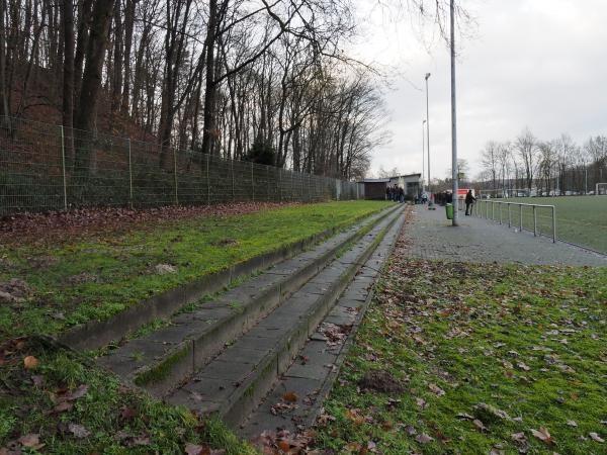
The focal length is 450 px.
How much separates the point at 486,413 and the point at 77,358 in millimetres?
2787

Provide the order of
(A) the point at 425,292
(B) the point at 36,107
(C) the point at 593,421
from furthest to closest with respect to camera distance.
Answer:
(B) the point at 36,107, (A) the point at 425,292, (C) the point at 593,421

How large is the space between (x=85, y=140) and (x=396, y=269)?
24.9 ft

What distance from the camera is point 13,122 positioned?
340 inches

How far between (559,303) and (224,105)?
1229 inches

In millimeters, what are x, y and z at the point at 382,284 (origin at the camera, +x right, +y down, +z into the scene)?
(1323, 952, 7551)

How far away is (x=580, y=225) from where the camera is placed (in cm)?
1927

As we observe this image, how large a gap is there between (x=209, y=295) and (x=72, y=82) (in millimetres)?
12189

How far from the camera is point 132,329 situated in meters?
3.26

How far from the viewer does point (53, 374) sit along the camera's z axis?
231cm

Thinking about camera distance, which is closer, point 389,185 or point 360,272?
point 360,272

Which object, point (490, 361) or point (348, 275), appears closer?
point (490, 361)

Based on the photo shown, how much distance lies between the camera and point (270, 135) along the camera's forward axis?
35.6m

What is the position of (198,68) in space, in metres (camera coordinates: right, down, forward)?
(-5.26, -8.01, 22.78)

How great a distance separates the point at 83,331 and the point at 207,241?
14.8 feet

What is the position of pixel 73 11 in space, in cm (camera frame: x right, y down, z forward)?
(-738, -692, 1452)

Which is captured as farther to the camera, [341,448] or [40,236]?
[40,236]

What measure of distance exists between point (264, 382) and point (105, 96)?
2291 centimetres

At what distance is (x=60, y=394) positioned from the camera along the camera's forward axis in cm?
218

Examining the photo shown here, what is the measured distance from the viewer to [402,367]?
411cm

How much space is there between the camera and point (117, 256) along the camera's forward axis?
17.5ft

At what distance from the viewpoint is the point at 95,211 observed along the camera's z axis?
34.4 ft

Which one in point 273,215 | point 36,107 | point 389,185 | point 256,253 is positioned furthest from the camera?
point 389,185
